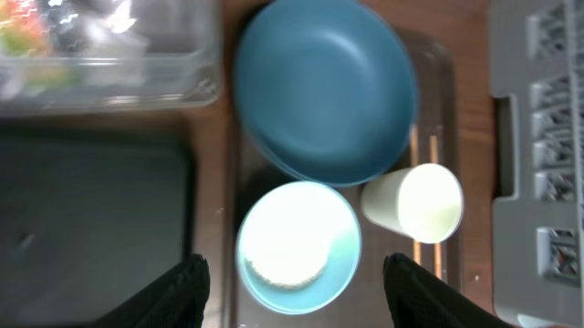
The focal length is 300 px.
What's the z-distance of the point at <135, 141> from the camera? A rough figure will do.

It's roughly 27 centimeters from the lens.

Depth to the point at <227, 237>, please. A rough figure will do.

30 centimeters, roughly.

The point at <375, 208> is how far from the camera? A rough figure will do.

It's about 31 centimeters away.

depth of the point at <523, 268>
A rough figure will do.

Maybe 38 centimeters.

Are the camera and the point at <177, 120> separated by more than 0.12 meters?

Yes.

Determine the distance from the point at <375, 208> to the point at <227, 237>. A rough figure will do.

Just about 16 centimeters.

